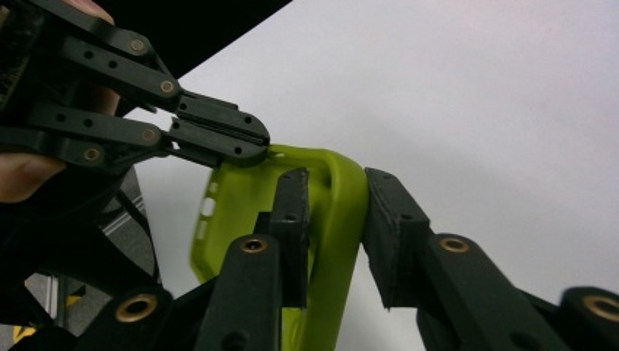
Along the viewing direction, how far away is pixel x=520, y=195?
About 21.6cm.
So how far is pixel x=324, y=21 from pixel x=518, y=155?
About 31.2cm.
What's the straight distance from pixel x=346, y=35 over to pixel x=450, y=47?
About 13.1cm.
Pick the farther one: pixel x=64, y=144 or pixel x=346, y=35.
Pixel x=346, y=35.
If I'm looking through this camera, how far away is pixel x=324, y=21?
About 43.4cm.
